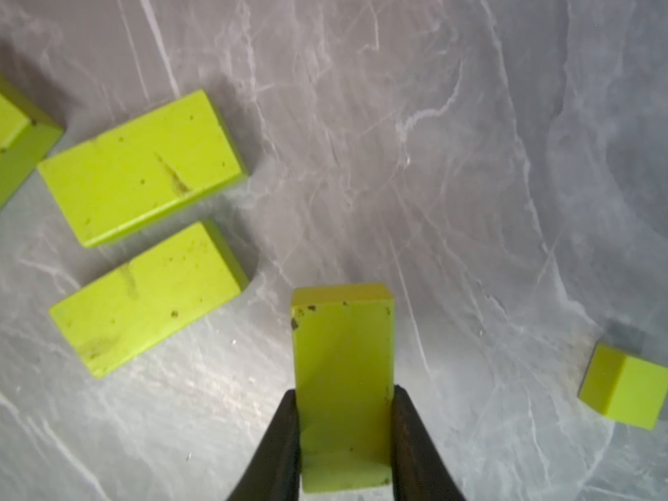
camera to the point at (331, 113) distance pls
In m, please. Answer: around 0.119 metres
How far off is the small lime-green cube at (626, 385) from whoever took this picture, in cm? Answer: around 12.8 centimetres
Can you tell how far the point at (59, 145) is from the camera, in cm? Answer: around 11.4 centimetres
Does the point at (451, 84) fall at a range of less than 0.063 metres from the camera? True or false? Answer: false
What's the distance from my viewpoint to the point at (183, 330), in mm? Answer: around 125 millimetres
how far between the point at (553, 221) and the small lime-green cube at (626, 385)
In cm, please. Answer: around 8.0 centimetres
